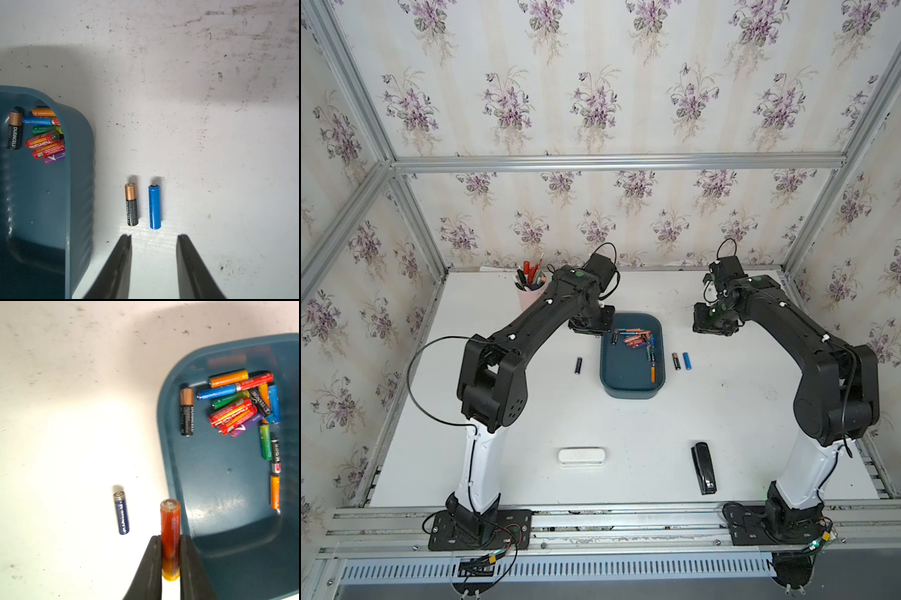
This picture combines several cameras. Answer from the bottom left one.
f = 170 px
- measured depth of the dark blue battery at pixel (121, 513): 19.7 cm
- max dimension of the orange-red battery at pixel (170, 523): 4.4 cm
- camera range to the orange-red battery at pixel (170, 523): 8.2 cm
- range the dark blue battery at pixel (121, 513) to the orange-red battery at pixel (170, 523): 13.5 cm
